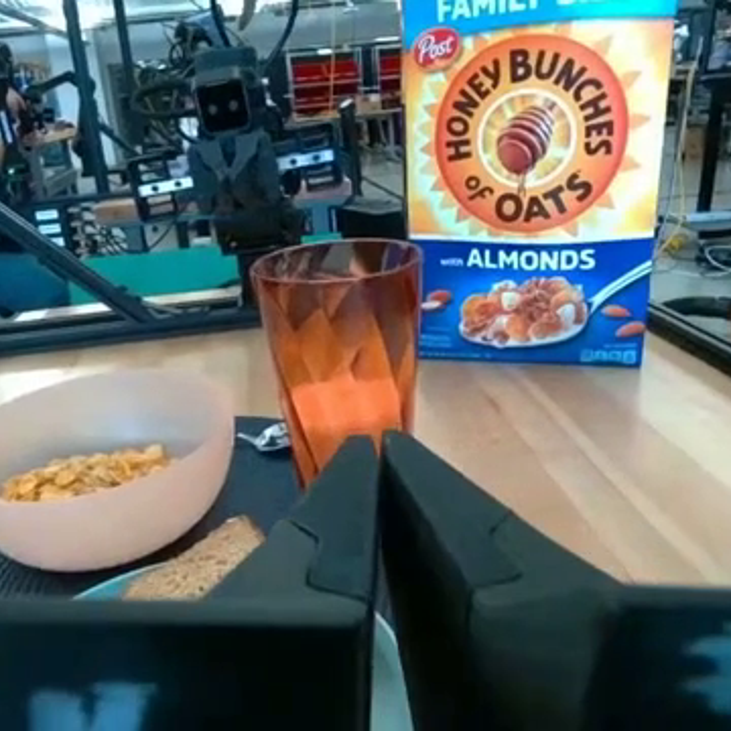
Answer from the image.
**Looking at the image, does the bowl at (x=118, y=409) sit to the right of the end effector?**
No.

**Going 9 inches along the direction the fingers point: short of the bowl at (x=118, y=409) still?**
Yes.

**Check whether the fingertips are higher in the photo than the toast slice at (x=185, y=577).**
Yes.

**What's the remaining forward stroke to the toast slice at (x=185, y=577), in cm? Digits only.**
16.4

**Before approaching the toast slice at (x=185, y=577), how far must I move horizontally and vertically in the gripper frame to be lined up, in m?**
left: 0.064, then down: 0.153

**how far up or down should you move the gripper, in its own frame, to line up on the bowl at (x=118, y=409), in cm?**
down: 14.8

